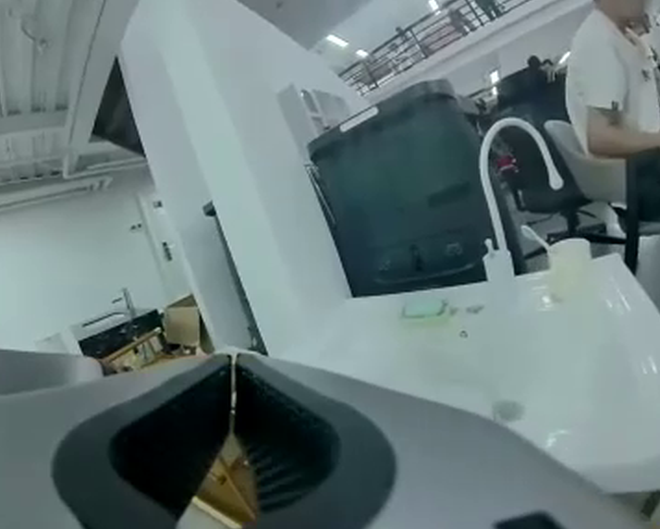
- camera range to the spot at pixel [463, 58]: 390.6 cm
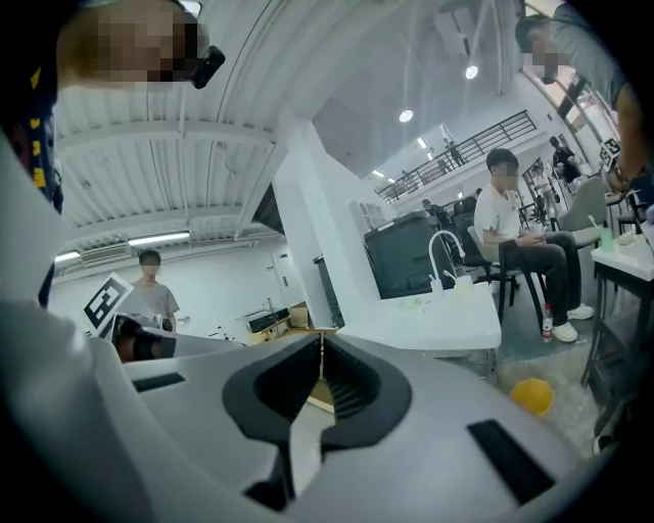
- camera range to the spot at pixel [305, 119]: 123.6 cm
